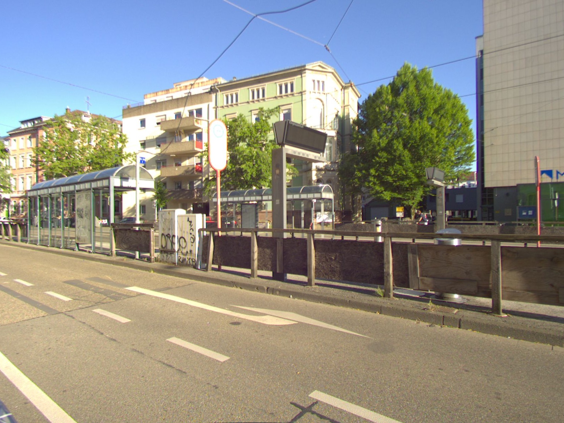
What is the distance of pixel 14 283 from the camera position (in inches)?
288

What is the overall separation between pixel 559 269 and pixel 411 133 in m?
27.0

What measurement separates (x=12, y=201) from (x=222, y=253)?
66.4 meters

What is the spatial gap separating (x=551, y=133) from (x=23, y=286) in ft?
129

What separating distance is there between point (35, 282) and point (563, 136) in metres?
39.1

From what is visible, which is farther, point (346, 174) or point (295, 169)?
point (295, 169)

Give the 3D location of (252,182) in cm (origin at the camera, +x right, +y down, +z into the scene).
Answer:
(-283, -261, 3276)

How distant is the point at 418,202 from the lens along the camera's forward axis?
34430 mm

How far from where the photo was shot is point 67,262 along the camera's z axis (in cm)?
1084

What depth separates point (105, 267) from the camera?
977 cm

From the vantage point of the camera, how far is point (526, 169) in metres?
33.5

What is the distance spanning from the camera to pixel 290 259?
6.88m

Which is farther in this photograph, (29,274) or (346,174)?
(346,174)

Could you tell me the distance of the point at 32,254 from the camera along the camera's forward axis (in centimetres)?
1308

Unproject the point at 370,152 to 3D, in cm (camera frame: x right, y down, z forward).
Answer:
(795, -526, 3267)

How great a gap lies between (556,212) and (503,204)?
3840 millimetres

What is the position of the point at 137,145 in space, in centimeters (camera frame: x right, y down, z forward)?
(-1913, -855, 4511)

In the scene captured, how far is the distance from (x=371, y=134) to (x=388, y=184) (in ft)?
15.1

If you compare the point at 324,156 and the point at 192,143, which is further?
the point at 192,143

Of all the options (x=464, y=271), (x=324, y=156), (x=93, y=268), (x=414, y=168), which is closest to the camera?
(x=464, y=271)

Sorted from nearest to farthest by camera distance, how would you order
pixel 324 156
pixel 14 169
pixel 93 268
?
1. pixel 324 156
2. pixel 93 268
3. pixel 14 169

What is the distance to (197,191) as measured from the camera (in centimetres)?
4009

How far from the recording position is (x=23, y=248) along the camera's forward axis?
15.0 meters
